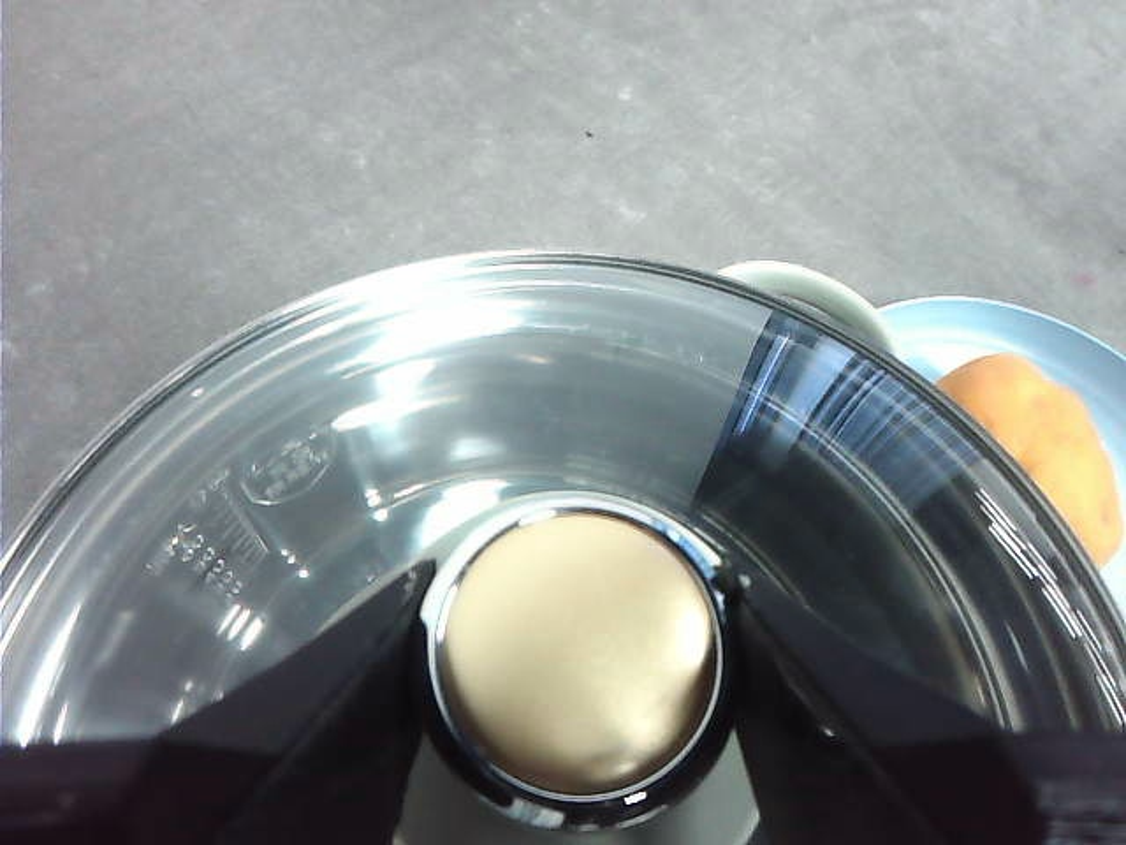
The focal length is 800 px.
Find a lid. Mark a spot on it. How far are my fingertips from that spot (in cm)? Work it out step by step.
Where the fingertips would meet: at (575, 584), depth ≈ 13.3 cm
Lid: at (345, 435), depth ≈ 19.6 cm
Forward = object depth - fingertip depth = 19.6 - 13.3 = 6.3 cm
Right of the fingertips ≈ -5.6 cm
Down from the fingertips ≈ -2.4 cm
Straight-line distance = √(forward² + right² + down²) = √(6.3² + (-5.6)² + (-2.4)²) = 8.8 cm
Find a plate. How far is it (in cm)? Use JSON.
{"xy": [940, 333], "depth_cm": 38.1}
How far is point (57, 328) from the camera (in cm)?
35.5
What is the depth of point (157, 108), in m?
0.42
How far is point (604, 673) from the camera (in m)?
0.10
